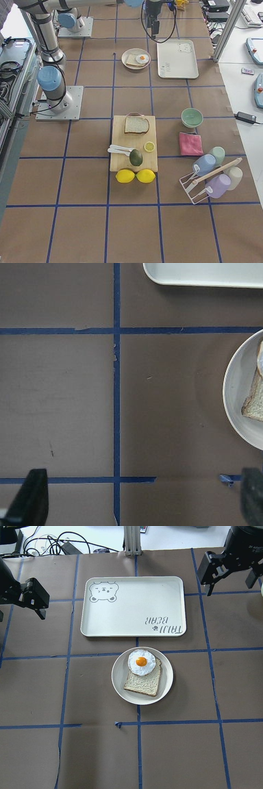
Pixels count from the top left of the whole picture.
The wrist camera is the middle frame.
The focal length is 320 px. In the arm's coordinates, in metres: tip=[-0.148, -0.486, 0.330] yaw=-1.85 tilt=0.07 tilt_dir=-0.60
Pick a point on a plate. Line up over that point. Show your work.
Plate: at (235, 396)
Spot straight below the gripper: (122, 389)
Offset right in the image ≈ 0.175 m
Offset up in the image ≈ -0.014 m
Image right, in the arm's axes = (cos(yaw), sin(yaw)) = (cos(-1.85), sin(-1.85)) = (-0.276, -0.961)
Image up, in the arm's axes = (-sin(yaw), cos(yaw)) = (0.961, -0.276)
Move = offset right × image right + offset up × image up = 0.175 × (-0.276, -0.961) + (-0.014) × (0.961, -0.276) = (-0.062, -0.164) m
New position = tip + move = (-0.148, -0.486) + (-0.062, -0.164) = (-0.210, -0.650) m
Length of the move = √((-0.062)² + (-0.164)²) = 0.175 m
Lined up before moving (within 0.02 m)? 0.175 ≥ 0.02, so no
